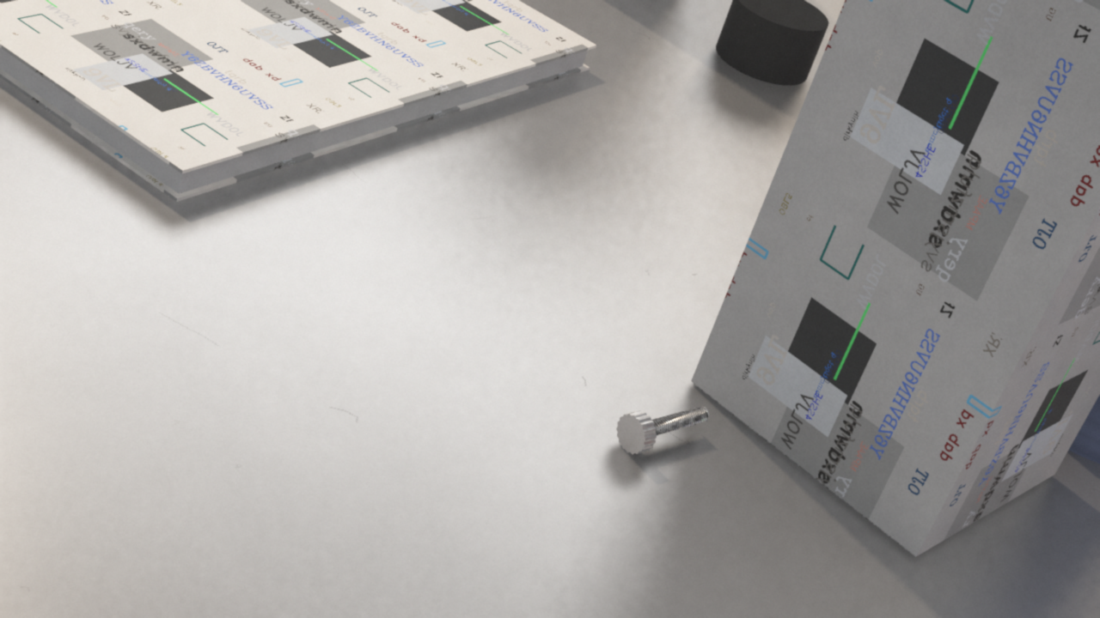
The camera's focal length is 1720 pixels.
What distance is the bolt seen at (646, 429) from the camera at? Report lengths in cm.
approximately 39.5 centimeters
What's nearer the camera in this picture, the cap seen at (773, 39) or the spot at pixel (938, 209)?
the spot at pixel (938, 209)
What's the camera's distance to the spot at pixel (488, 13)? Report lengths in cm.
approximately 56.8 centimeters
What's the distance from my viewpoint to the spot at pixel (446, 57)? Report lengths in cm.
approximately 53.0 centimeters
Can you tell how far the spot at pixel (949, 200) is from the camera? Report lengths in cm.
approximately 37.0 centimeters
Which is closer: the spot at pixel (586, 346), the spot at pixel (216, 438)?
the spot at pixel (216, 438)
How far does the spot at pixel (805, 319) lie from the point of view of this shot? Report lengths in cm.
approximately 40.3 centimeters
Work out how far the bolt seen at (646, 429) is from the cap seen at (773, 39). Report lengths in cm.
approximately 24.9 centimeters
